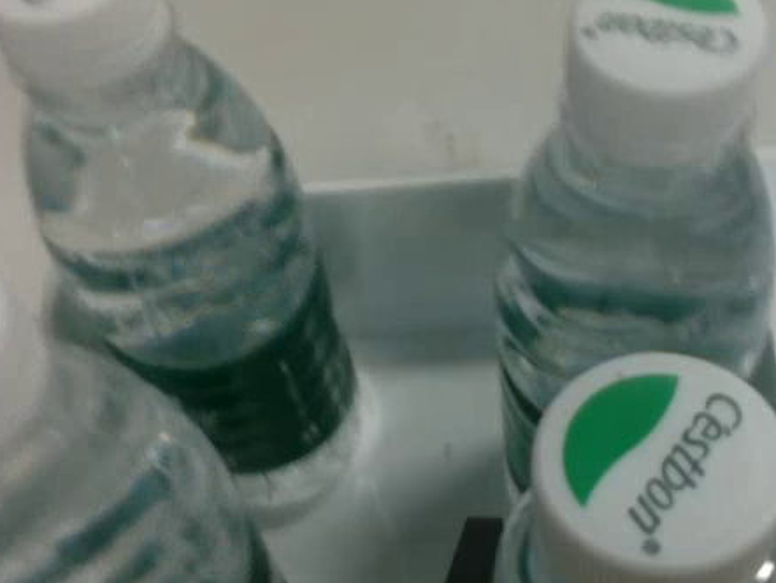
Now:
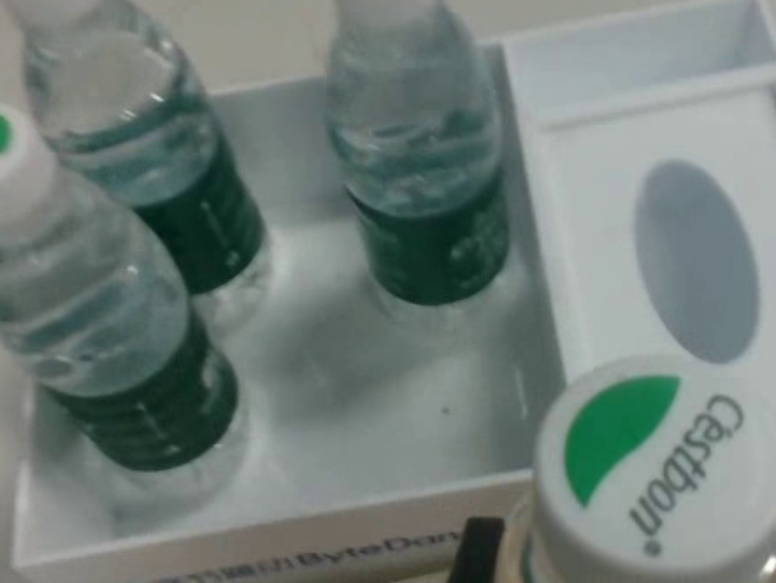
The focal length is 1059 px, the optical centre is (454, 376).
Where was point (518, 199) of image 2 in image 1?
hidden
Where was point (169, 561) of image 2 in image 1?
out of view
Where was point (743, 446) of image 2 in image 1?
moved
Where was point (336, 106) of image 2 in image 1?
[525, 263]
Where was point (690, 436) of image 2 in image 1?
moved
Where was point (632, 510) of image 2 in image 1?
moved
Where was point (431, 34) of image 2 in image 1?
[720, 173]
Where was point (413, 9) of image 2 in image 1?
[711, 135]
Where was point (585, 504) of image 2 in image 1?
moved
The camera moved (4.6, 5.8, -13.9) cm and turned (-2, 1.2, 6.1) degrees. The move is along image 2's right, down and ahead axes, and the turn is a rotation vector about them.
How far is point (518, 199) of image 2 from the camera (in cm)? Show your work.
Match in image 1: hidden, so can't triangulate
Depth by eye: about 43.5 cm
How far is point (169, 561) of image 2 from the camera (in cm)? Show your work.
Match in image 1: out of view, so can't triangulate
Depth by eye: about 36.7 cm
